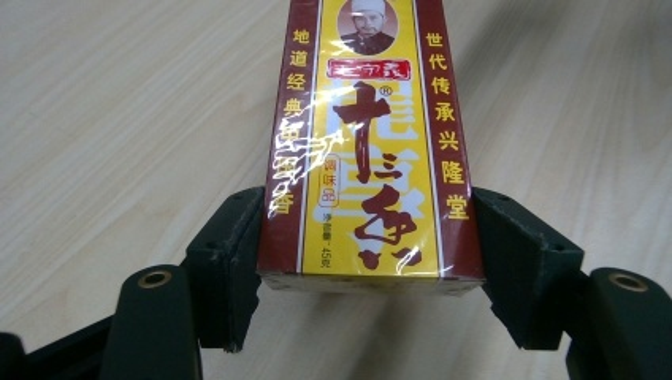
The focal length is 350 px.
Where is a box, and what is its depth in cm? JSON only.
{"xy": [370, 224], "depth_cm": 7.9}
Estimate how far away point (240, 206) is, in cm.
8.1
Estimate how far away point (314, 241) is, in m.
0.077
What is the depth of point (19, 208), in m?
0.169
